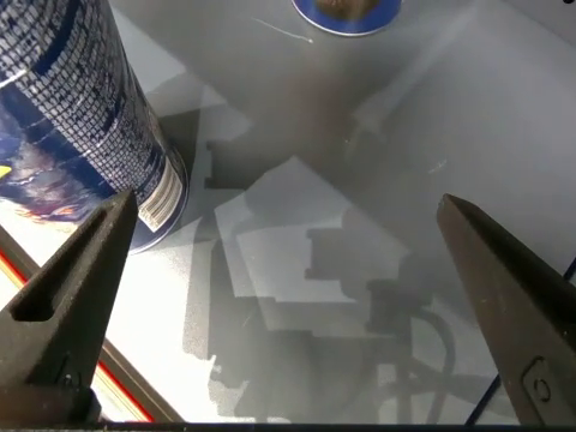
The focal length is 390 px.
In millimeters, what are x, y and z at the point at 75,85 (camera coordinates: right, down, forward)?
(-55, -34, 98)

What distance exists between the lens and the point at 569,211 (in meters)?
0.232

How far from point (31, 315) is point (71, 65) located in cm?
6.0

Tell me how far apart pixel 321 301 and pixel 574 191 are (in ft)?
0.536

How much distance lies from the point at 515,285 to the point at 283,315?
4.80 inches

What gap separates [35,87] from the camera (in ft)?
0.289

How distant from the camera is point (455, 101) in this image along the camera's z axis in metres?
0.247

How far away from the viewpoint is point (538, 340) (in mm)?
81

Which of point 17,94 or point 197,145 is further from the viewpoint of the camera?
point 197,145

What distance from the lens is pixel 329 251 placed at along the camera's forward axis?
207 millimetres

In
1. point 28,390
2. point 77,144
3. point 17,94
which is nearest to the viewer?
point 28,390

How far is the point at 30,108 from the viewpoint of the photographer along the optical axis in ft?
0.300

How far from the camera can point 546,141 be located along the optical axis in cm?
24.7

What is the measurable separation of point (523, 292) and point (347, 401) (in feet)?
0.404

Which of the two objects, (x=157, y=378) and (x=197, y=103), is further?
(x=197, y=103)

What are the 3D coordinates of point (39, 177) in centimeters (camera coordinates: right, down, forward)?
(-7.5, -1.2, 11.3)

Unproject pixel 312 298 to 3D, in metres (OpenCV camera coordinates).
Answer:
(0.012, 0.041, 0.198)

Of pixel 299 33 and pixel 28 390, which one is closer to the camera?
pixel 28 390

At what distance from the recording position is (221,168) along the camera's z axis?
0.215 meters

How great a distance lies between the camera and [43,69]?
0.087 meters

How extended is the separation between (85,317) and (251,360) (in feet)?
0.378

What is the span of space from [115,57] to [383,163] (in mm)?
156

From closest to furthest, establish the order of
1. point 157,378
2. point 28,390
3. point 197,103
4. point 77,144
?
point 28,390
point 77,144
point 157,378
point 197,103
